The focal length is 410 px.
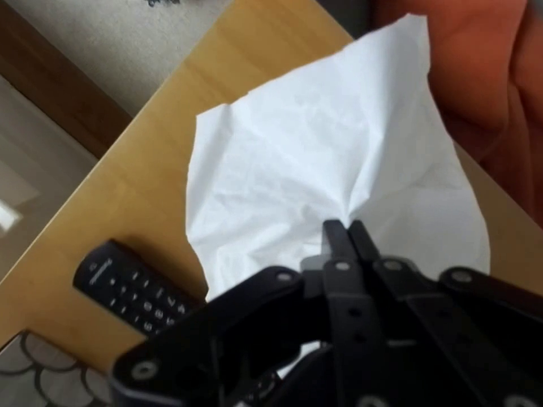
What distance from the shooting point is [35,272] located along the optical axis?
0.332m

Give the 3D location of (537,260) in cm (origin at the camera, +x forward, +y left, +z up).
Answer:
(34.1, -21.6, -4.6)

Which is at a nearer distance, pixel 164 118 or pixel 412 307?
pixel 412 307

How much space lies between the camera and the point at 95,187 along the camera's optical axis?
315 mm

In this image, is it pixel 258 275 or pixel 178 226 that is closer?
pixel 258 275

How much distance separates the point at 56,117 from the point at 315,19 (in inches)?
39.17

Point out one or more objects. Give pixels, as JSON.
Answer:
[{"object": "towel", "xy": [291, 153]}]

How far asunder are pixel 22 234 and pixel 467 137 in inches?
26.49

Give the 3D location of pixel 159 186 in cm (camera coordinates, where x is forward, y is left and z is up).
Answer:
(31.6, 8.6, 1.3)

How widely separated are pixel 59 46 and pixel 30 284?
35.67 inches

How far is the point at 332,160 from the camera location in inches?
6.23

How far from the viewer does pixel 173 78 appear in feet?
0.967

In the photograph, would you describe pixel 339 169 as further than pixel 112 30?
No

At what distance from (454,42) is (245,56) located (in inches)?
11.10

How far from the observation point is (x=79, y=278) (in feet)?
1.010

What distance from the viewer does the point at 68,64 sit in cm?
104.9

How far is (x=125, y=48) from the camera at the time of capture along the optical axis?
1035 mm

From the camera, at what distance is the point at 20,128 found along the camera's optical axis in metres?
0.954
